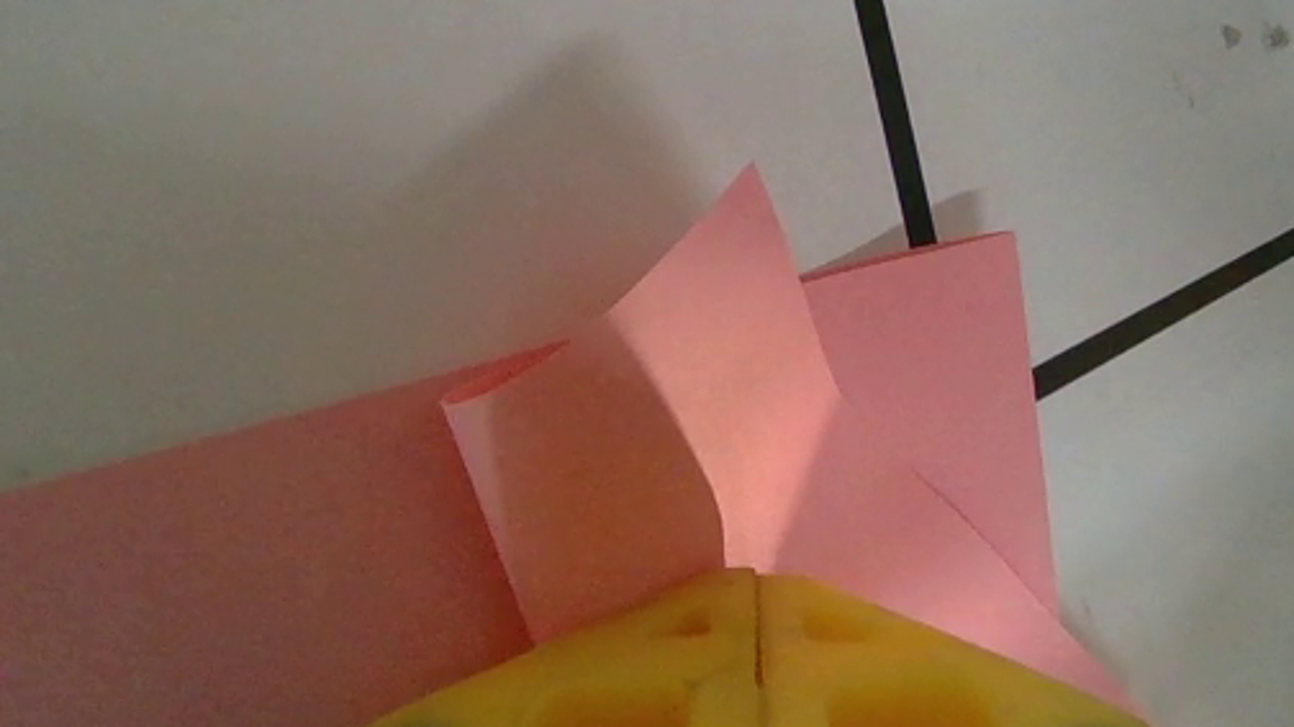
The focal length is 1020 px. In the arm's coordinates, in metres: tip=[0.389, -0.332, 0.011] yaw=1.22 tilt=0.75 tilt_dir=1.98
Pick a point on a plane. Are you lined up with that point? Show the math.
Plane: at (712, 381)
Where the gripper would land if it went straight down: (731, 621)
Error right in the image ≈ -0.005 m
Error up in the image ≈ 0.024 m
Image right, in the arm's axes = (cos(yaw), sin(yaw)) = (cos(1.22), sin(1.22)) = (0.344, 0.939)
Image up, in the arm's axes = (-sin(yaw), cos(yaw)) = (-0.939, 0.344)
Move = error right · image right + error up · image up = -0.005 · (0.344, 0.939) + 0.024 · (-0.939, 0.344) = (-0.024, 0.004) m
New position = tip + move = (0.389, -0.332) + (-0.024, 0.004) = (0.365, -0.328) m
Distance to move = √((-0.024)² + 0.004²) = 0.024 m
Lined up (within 0.02 m)? 0.024 ≥ 0.02, so no
